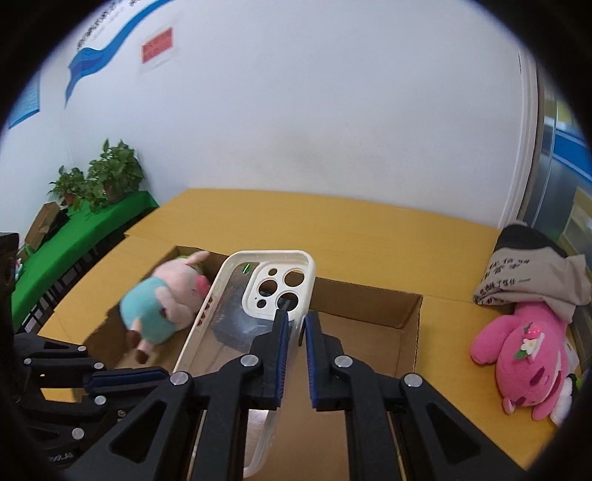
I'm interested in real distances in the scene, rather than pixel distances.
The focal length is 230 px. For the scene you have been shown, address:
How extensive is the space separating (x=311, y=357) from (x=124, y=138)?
1.46m

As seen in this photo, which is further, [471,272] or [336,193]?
[336,193]

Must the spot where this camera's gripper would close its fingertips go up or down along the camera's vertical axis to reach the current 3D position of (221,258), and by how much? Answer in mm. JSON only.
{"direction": "up", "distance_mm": 31}

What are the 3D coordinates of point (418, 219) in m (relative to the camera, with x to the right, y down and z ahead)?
(0.382, -0.114, 0.633)

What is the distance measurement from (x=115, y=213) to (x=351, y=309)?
3.994ft

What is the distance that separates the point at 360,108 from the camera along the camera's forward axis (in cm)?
56.3

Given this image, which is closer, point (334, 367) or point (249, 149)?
point (334, 367)

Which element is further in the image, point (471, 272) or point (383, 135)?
point (383, 135)

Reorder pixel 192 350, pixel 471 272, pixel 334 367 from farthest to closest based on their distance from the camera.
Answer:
pixel 471 272 > pixel 192 350 > pixel 334 367

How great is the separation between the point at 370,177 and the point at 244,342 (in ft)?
2.29

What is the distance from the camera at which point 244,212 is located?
0.70 metres

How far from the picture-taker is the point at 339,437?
0.21m

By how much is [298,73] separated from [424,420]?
79.6 cm

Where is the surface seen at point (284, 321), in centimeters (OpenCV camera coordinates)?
(-0.6, 3.2, 10.7)

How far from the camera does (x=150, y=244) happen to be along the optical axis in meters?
0.59

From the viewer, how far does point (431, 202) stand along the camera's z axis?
661mm

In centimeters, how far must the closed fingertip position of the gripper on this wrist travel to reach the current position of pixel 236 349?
4.5

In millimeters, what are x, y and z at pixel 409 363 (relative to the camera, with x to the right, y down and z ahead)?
(136, 129, 227)

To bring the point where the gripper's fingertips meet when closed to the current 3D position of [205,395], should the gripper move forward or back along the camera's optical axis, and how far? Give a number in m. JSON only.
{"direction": "back", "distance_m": 0.067}

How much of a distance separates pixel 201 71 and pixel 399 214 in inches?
35.51

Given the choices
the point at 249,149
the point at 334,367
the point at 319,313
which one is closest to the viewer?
the point at 334,367

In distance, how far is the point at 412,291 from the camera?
1.337ft

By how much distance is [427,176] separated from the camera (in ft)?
2.02

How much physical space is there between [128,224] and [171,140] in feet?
1.76

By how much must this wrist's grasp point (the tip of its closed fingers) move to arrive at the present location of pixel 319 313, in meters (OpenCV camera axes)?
(0.037, 0.060, 0.242)

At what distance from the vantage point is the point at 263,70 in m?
0.56

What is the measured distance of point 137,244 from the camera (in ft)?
1.96
